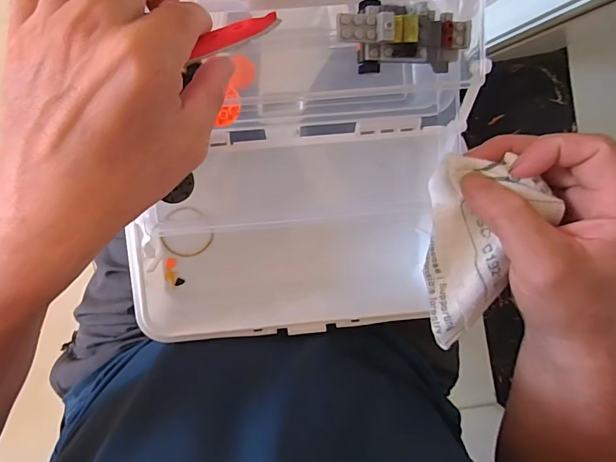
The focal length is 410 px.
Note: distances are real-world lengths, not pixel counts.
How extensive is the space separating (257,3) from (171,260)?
0.242 metres

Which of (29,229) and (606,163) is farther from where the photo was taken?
(606,163)

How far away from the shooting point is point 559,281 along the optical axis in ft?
0.840

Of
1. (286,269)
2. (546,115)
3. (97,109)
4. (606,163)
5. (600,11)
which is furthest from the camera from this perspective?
(600,11)

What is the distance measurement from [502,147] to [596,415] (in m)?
0.177

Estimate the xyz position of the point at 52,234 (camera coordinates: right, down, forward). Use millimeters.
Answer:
(-111, 1, 167)

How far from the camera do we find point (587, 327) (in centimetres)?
27.2

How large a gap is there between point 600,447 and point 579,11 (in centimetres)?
57.2

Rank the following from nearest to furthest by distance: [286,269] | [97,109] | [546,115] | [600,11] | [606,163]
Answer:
[97,109] → [606,163] → [286,269] → [546,115] → [600,11]

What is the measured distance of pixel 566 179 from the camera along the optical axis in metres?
0.282

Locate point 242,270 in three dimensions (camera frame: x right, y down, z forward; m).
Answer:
(-0.065, 0.036, 0.392)

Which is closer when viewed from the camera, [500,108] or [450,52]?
[450,52]

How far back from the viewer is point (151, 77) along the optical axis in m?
0.158

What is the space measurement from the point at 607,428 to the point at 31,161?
368 mm

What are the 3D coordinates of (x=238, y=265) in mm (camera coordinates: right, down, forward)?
(-69, 31, 392)

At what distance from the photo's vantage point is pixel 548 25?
0.655m

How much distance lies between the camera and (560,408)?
0.316m

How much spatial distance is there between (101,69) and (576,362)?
31.3 centimetres

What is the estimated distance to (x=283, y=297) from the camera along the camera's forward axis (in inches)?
15.35

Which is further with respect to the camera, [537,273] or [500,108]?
[500,108]

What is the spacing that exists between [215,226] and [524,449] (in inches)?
11.96

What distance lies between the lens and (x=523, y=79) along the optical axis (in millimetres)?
917

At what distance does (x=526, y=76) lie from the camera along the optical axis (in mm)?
913
